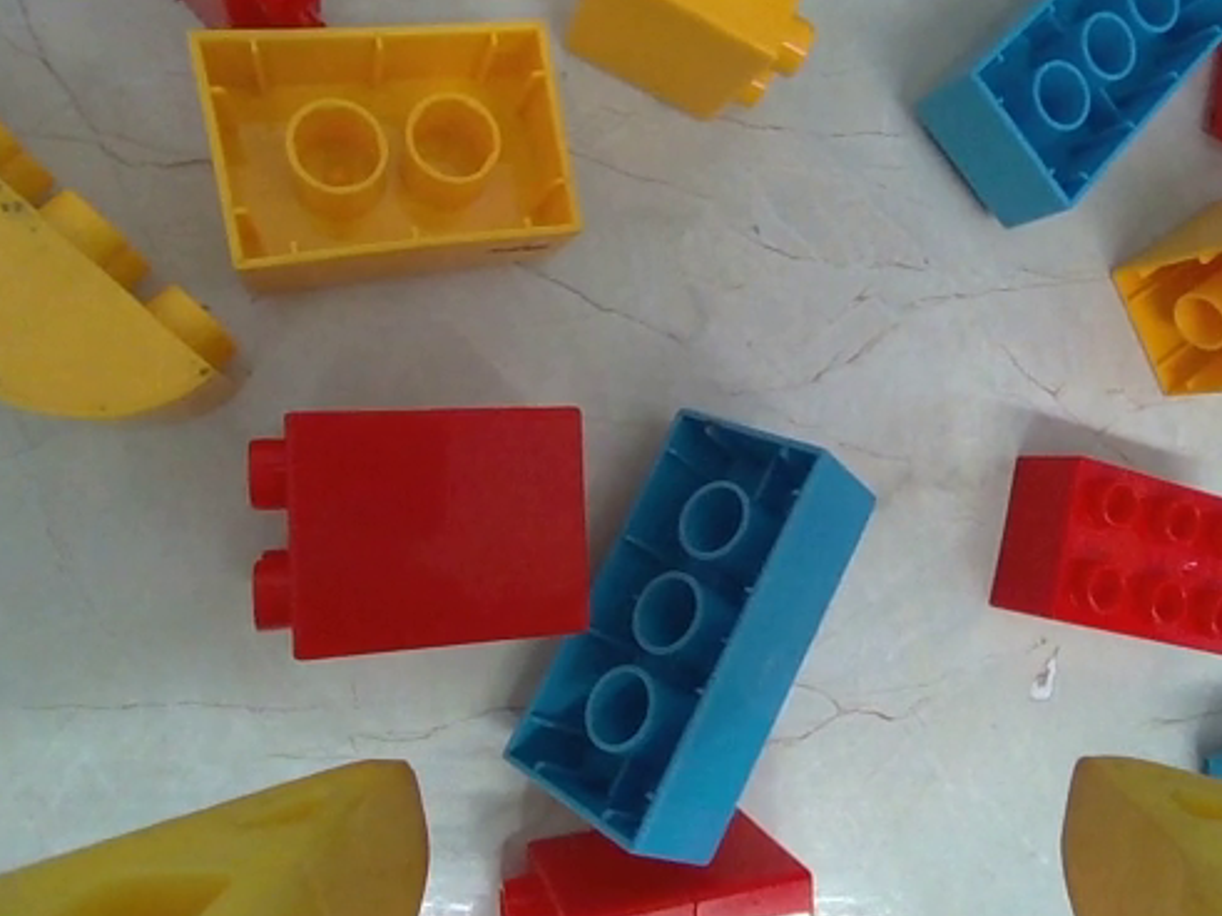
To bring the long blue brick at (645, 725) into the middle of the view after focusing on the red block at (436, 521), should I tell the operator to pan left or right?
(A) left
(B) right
(B) right
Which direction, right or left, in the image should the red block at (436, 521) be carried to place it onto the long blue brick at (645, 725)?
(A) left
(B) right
(B) right
